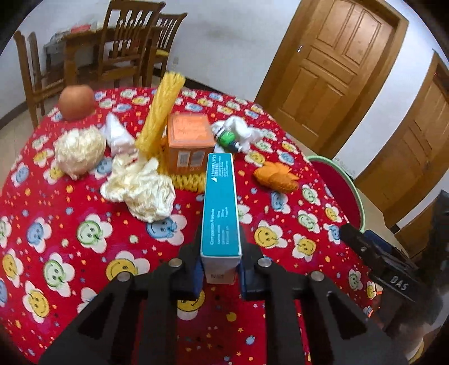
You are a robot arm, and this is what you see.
Measured against the long blue carton at 220,233, the white plastic wrapper at 80,148 falls to the left in the image.
Which way the white plastic wrapper at 80,148 moves to reach the orange box at 190,139, left or right in the image: right.
the depth move for the white plastic wrapper at 80,148 to reach the long blue carton at 220,233, relative to the camera, is closer
